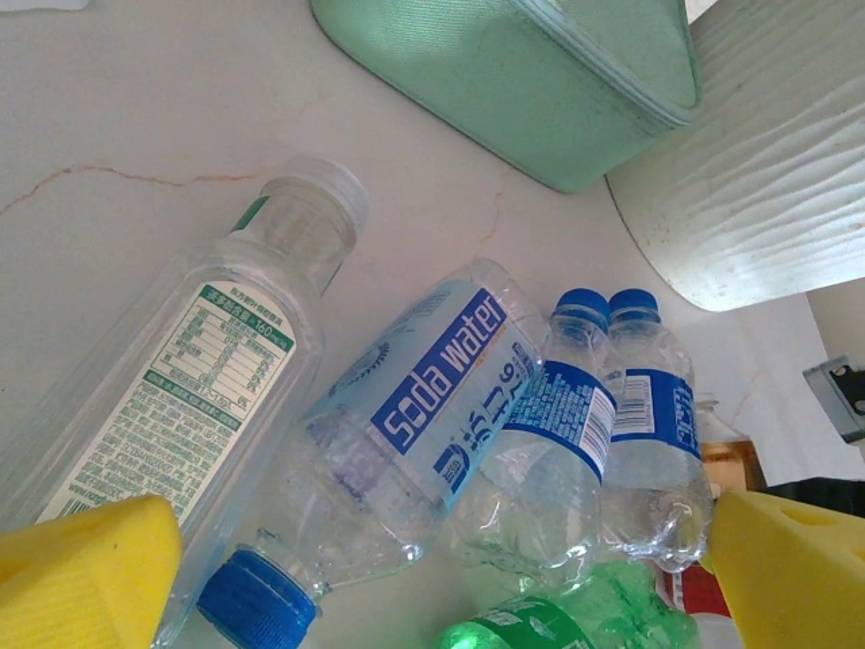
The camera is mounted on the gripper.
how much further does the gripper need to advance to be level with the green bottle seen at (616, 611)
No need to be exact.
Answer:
Around 7 centimetres forward.
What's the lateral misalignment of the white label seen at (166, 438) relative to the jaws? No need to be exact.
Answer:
7 centimetres to the left, roughly.
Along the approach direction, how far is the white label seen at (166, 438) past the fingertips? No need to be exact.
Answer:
3 centimetres forward.
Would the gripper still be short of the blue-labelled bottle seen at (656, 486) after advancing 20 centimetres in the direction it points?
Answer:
No.
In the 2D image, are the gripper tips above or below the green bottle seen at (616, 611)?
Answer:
In the 2D image, the gripper tips are above the green bottle seen at (616, 611).
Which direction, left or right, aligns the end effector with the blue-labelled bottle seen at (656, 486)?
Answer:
From what I can see, right.
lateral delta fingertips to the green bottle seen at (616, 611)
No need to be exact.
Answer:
Approximately 7 centimetres to the right.
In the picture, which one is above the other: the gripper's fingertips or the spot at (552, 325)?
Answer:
The spot at (552, 325) appears above the gripper's fingertips in the picture.
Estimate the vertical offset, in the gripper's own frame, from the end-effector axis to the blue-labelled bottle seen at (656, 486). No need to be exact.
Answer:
Move the gripper 10 centimetres down.
